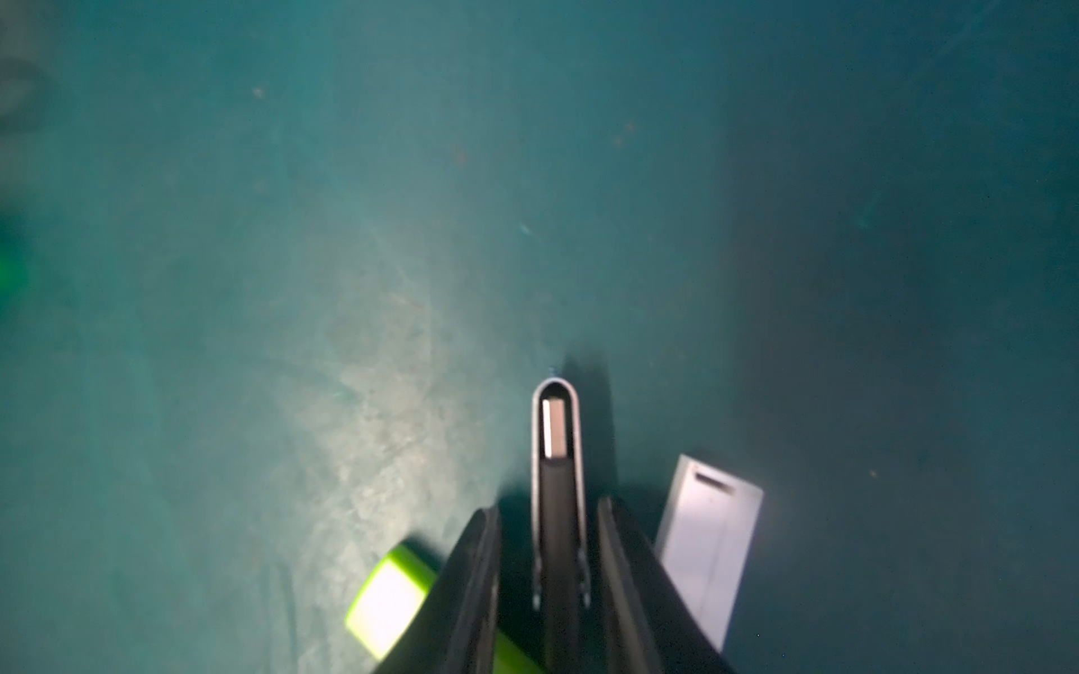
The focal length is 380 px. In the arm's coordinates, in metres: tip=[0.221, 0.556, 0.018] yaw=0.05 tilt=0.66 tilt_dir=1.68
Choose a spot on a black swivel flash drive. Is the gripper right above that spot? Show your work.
Black swivel flash drive: at (555, 496)
Spot straight below the gripper: (539, 539)
Error right in the image: about 0.004 m
Error up in the image: about 0.011 m
Image right, in the arm's axes = (cos(yaw), sin(yaw)) = (cos(0.05), sin(0.05)) = (0.999, 0.050)
Image up, in the arm's axes = (-sin(yaw), cos(yaw)) = (-0.050, 0.999)
Move = error right * image right + error up * image up = 0.004 * (0.999, 0.050) + 0.011 * (-0.050, 0.999) = (0.003, 0.011) m
New position = tip + move = (0.221, 0.556) + (0.003, 0.011) = (0.224, 0.567) m
Length of the move = sqrt(0.003^2 + 0.011^2) = 0.011 m
Lined up (within 0.02 m)? 0.011 < 0.02, so yes
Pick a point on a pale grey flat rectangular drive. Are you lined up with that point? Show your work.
Pale grey flat rectangular drive: at (710, 542)
Spot straight below the gripper: (539, 539)
Error right in the image: about 0.042 m
Error up in the image: about 0.000 m
Image right, in the arm's axes = (cos(yaw), sin(yaw)) = (cos(0.05), sin(0.05)) = (0.999, 0.050)
Image up, in the arm's axes = (-sin(yaw), cos(yaw)) = (-0.050, 0.999)
Move = error right * image right + error up * image up = 0.042 * (0.999, 0.050) + 0.000 * (-0.050, 0.999) = (0.042, 0.002) m
New position = tip + move = (0.221, 0.556) + (0.042, 0.002) = (0.263, 0.558) m
Length of the move = sqrt(0.042^2 + 0.002^2) = 0.042 m
Lined up (within 0.02 m)? 0.042 >= 0.02, so no
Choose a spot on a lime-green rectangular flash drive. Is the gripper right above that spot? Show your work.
Lime-green rectangular flash drive: at (388, 604)
Spot straight below the gripper: (539, 539)
Error right in the image: about -0.036 m
Error up in the image: about -0.012 m
Image right, in the arm's axes = (cos(yaw), sin(yaw)) = (cos(0.05), sin(0.05)) = (0.999, 0.050)
Image up, in the arm's axes = (-sin(yaw), cos(yaw)) = (-0.050, 0.999)
Move = error right * image right + error up * image up = -0.036 * (0.999, 0.050) + (-0.012) * (-0.050, 0.999) = (-0.035, -0.014) m
New position = tip + move = (0.221, 0.556) + (-0.035, -0.014) = (0.186, 0.542) m
Length of the move = sqrt((-0.035)^2 + (-0.014)^2) = 0.038 m
Lined up (within 0.02 m)? 0.038 >= 0.02, so no
